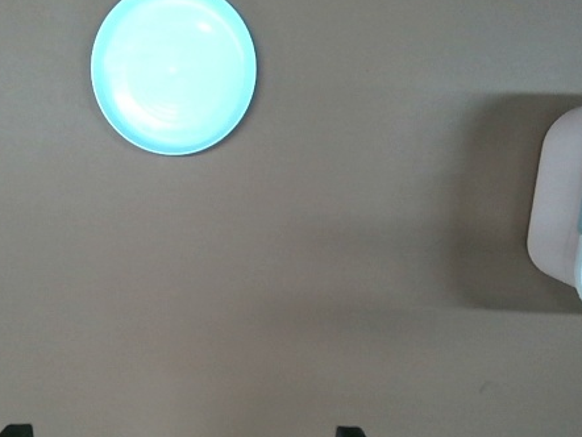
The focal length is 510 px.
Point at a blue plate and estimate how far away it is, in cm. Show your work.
Position in the image: (173, 51)
Edges: (91, 68), (256, 68)
Apparent size = 256 - 91 = 165 px
Actual size ≈ 18.4 cm
Distance from the camera = focal length × actual size / apparent size = 510 × 18.4 / 165 = 56.9 cm
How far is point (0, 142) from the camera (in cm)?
60.5
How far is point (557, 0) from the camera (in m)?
0.557
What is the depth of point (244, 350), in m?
0.647
